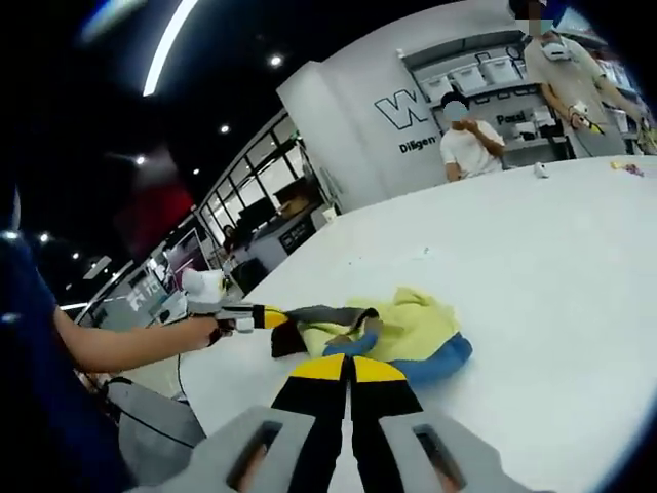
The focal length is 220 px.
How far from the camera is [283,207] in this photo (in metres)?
2.695

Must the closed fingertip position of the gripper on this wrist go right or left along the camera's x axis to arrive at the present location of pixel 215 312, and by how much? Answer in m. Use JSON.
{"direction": "left", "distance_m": 0.233}

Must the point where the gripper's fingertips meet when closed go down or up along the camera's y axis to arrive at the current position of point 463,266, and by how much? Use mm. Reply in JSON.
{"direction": "up", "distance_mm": 40}

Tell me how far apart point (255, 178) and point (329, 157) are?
2.574m

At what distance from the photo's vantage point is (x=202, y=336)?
12.53 inches

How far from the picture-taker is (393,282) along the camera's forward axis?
471 millimetres

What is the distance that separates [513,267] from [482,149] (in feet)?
4.143

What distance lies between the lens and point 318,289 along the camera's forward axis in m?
0.617

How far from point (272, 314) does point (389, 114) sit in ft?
8.912

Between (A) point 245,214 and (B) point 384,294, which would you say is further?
(A) point 245,214

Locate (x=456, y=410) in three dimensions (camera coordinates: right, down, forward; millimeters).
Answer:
(131, 173, 179)

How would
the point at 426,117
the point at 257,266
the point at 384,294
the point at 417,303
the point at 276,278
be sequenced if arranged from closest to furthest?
the point at 417,303
the point at 384,294
the point at 276,278
the point at 426,117
the point at 257,266

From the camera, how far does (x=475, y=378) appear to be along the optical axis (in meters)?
0.200

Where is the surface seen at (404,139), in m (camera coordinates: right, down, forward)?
(0.779, -1.475, 2.313)

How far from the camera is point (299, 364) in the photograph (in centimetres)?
37.5

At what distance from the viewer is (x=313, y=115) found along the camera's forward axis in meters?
2.385

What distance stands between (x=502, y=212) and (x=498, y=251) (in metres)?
0.203

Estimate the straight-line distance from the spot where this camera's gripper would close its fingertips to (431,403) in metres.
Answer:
0.172

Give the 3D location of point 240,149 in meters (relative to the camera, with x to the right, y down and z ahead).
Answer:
(-2.280, -2.479, 4.097)

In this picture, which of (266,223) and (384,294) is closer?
(384,294)

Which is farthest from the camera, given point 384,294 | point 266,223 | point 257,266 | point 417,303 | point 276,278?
point 266,223

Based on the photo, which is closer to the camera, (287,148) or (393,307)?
(393,307)

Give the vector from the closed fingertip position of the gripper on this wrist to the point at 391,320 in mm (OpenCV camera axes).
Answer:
(69, 44, 208)

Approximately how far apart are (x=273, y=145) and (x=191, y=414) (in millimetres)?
4439

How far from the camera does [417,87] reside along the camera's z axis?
6.037ft

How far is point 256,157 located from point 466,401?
502.6 cm

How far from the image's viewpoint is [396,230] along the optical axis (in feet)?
2.366
